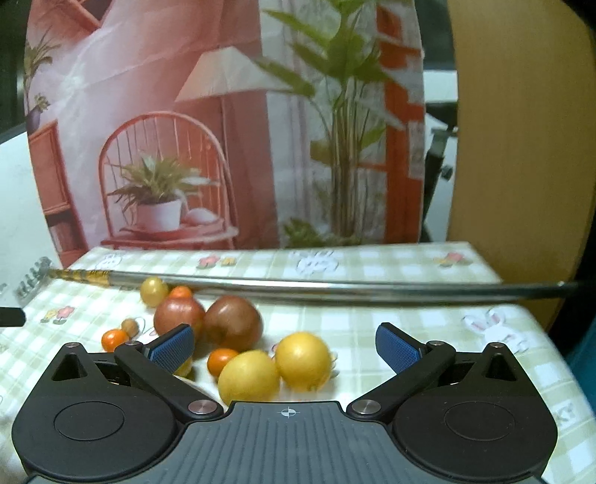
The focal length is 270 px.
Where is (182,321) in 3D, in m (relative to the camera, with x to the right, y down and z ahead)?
(-0.116, 0.069, 0.296)

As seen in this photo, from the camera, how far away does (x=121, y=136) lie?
61.0 cm

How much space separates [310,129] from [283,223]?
25.5 cm

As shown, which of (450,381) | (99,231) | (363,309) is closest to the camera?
(450,381)

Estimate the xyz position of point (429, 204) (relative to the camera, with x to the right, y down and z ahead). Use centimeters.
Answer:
(52.9, -20.3, 91.1)

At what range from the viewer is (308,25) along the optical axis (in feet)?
1.561

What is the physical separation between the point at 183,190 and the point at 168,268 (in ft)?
0.909

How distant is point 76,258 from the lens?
2.601ft

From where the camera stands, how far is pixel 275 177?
66.9 centimetres

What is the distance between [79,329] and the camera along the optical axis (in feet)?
1.141

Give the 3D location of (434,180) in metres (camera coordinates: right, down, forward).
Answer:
(0.524, -0.280, 0.850)

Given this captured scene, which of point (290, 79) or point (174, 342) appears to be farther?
point (290, 79)

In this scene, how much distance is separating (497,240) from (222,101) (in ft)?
2.202

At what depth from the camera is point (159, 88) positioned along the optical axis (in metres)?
0.553

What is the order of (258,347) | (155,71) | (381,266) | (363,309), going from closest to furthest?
(258,347), (363,309), (381,266), (155,71)

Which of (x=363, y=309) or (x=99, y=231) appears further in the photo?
(x=99, y=231)

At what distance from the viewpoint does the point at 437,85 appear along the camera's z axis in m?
0.897

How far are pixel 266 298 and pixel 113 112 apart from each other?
0.660 metres

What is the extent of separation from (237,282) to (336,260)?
0.185m

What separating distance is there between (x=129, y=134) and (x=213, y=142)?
0.249 metres

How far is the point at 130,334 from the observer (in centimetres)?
32.7

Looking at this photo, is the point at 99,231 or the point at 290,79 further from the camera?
the point at 99,231

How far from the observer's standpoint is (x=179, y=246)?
768 millimetres
